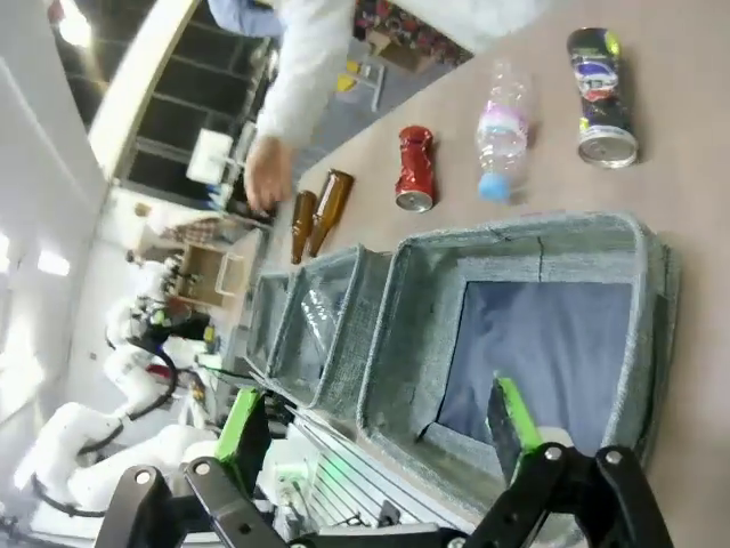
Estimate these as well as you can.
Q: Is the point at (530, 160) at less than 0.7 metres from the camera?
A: yes
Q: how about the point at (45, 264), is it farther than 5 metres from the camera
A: no
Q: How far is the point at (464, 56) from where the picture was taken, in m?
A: 1.427 metres
